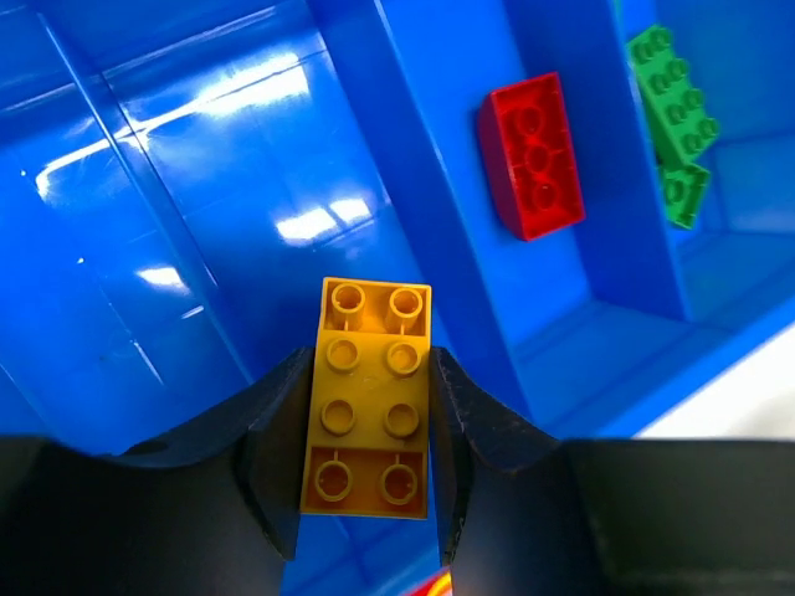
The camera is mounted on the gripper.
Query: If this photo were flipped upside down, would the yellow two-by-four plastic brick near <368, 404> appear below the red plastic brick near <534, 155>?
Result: no
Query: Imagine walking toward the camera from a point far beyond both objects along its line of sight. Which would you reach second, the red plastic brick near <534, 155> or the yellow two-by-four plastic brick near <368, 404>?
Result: the yellow two-by-four plastic brick
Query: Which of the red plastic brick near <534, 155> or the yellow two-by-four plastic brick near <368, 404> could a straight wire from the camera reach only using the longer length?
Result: the red plastic brick
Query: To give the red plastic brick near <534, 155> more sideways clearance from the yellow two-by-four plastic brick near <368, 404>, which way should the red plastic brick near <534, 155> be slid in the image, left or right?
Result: right
